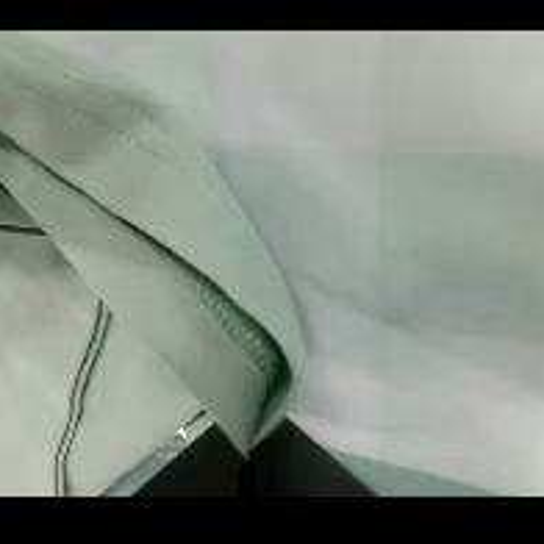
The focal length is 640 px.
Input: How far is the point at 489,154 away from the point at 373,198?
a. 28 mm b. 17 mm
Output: a
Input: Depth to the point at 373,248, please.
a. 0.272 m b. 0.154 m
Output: b
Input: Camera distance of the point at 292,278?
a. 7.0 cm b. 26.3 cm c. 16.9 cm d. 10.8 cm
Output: c
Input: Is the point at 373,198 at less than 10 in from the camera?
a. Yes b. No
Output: a
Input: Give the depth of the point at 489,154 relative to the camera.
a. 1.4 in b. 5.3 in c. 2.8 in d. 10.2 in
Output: b
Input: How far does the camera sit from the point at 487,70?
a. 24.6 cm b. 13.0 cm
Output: b
